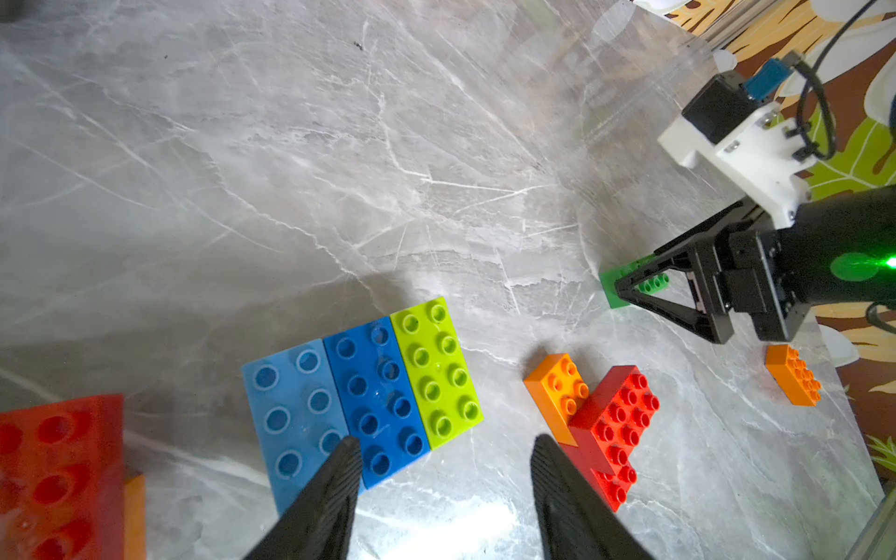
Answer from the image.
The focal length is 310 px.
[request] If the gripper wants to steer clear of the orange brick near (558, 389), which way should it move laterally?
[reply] left
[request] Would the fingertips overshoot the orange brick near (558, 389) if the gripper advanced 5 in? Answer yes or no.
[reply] yes
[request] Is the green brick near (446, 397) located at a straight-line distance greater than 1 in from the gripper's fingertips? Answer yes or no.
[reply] yes
